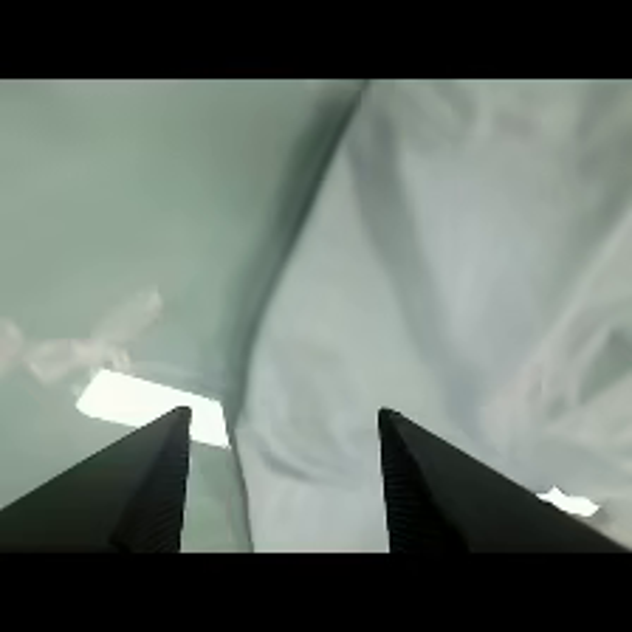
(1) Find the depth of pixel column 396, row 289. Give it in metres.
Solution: 0.262 metres or so.
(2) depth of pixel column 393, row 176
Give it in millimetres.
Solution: About 234 millimetres.
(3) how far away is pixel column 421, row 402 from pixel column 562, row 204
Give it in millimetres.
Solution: Roughly 103 millimetres in a straight line.
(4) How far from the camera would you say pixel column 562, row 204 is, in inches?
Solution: About 10.9 inches from the camera.
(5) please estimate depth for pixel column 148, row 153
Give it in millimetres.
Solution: Pixel column 148, row 153 sits about 192 millimetres away.
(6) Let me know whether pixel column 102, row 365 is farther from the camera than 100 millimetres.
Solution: yes
